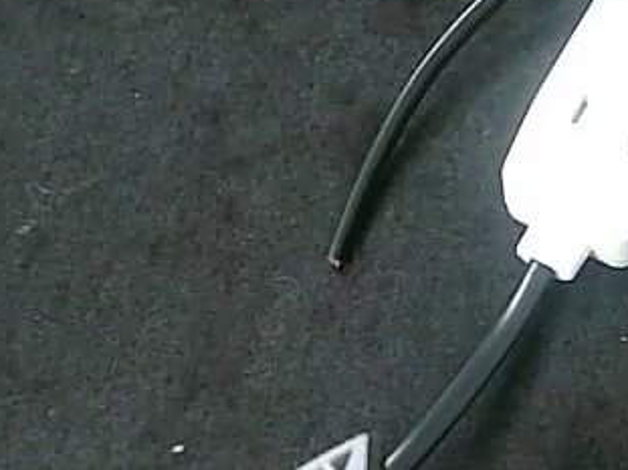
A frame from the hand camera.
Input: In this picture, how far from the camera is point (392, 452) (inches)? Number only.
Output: 6.6
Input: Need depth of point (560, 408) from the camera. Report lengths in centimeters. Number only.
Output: 16.4
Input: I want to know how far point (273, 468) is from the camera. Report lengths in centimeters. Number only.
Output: 17.6
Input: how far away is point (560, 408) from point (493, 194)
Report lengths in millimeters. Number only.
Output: 45
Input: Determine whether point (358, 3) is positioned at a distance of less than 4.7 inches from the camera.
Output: no
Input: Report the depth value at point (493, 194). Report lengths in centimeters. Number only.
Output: 18.3
